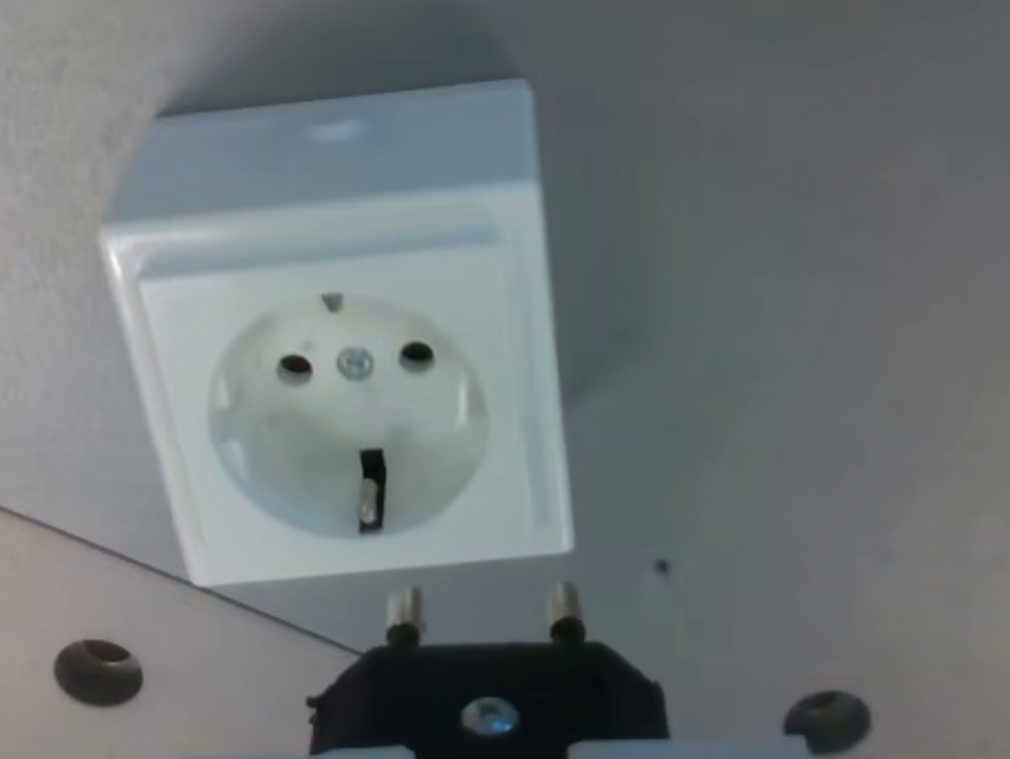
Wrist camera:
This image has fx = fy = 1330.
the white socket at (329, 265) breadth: 5.9 cm
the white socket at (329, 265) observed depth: 18.0 cm
